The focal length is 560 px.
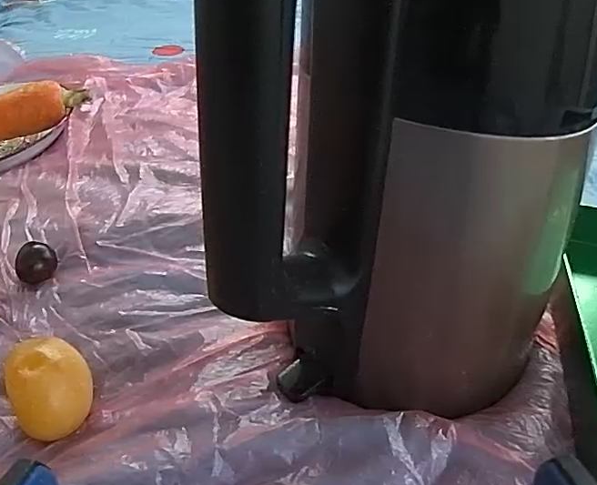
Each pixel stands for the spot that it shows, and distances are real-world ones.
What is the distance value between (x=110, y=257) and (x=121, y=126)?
192 millimetres

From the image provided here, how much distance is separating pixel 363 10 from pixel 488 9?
0.04 meters

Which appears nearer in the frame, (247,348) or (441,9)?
(441,9)

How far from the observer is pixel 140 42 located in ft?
2.33

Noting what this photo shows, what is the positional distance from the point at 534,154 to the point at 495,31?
0.05 m

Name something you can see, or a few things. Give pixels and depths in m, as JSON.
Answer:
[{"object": "kettle", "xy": [460, 198], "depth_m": 0.198}]

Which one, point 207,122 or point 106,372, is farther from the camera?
point 106,372

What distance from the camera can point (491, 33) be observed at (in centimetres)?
16.1

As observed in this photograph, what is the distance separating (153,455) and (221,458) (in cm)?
3.2

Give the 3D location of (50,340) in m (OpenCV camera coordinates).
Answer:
(-0.125, 0.047, 0.260)

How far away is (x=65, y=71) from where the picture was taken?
1.936ft

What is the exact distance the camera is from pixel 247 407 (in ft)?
0.85

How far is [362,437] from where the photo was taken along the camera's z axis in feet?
0.79

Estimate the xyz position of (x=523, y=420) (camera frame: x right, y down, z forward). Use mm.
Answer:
(116, 89, 260)

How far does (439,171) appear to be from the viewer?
193mm

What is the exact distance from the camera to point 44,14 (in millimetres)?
926

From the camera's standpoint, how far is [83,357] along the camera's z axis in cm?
28.7

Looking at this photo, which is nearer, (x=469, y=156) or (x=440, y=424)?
(x=469, y=156)
